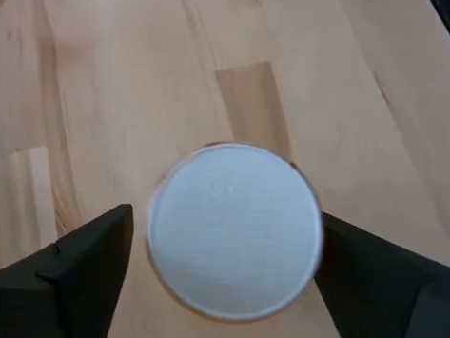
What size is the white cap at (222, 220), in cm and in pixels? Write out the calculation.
Real size ≈ 4.3 cm
Edges: (171, 172), (299, 293)
Apparent size = √((299 − 171)² + (293 − 172)²) = 176 px
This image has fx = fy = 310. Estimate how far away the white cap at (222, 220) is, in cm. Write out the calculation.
Depth = focal length × real size ÷ apparent size = 310 × 4.3 ÷ 176 = 7.6 cm
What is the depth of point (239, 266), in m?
0.073
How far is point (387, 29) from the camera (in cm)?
17.0
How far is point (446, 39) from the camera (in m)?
0.166
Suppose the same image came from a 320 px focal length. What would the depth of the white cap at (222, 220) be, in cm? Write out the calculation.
Depth = focal length × real size ÷ apparent size = 320 × 4.3 ÷ 176 = 7.8 cm
